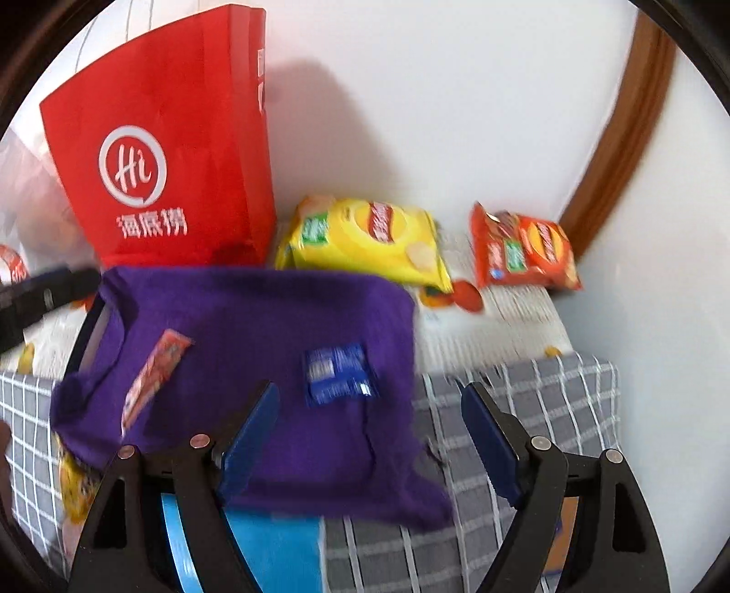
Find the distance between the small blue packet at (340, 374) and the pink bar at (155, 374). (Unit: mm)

My estimate is 164 millimetres.

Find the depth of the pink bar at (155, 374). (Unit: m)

Maybe 0.185 metres.

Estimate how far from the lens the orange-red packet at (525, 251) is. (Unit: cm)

Estimated at 32.9 centimetres.

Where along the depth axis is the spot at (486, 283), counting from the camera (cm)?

32.8 centimetres, roughly.

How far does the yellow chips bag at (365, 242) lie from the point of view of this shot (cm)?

The camera is 28.6 centimetres from the yellow chips bag at (365, 242).

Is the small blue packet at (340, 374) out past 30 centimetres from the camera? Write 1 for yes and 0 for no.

0

